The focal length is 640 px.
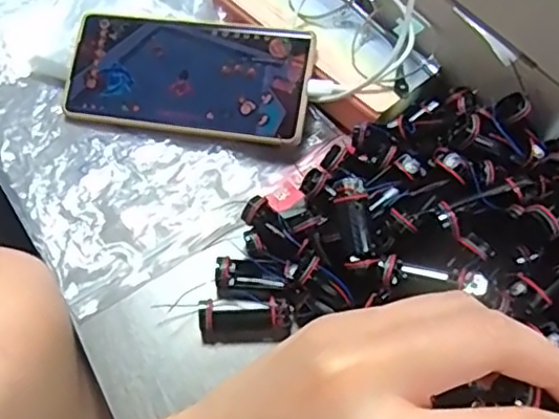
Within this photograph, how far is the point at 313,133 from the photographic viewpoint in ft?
1.390

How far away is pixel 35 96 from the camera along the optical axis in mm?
437

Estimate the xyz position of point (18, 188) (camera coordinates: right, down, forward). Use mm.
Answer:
(-165, -13, 393)

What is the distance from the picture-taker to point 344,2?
42.9cm

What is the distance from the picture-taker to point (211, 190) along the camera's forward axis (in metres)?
0.396

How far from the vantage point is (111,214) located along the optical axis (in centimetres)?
38.6

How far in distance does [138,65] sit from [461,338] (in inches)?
12.06

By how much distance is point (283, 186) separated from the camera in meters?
0.396

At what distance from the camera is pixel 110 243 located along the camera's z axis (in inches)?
14.82

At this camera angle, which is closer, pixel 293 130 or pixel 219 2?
pixel 293 130

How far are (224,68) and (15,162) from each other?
0.487 feet

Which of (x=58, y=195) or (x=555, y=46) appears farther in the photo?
(x=58, y=195)

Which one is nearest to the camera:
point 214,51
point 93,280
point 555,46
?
point 555,46

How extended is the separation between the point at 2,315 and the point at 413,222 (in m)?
0.210

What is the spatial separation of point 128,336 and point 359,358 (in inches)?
7.91

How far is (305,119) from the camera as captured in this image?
1.352 feet

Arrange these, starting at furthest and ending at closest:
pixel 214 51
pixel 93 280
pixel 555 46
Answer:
pixel 214 51 > pixel 93 280 > pixel 555 46

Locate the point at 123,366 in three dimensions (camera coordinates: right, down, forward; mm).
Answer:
(-85, 85, 345)

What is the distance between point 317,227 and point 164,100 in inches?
5.49

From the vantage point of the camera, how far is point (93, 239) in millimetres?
376

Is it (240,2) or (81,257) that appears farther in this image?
(240,2)

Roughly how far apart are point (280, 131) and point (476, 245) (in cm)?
13.6

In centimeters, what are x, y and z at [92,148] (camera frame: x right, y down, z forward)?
(-12.3, -4.0, 41.3)
